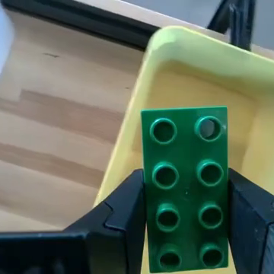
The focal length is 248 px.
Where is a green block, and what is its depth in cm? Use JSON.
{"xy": [184, 186], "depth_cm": 8.6}
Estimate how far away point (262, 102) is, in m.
0.245
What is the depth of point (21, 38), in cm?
23.8
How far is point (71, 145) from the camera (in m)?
0.237
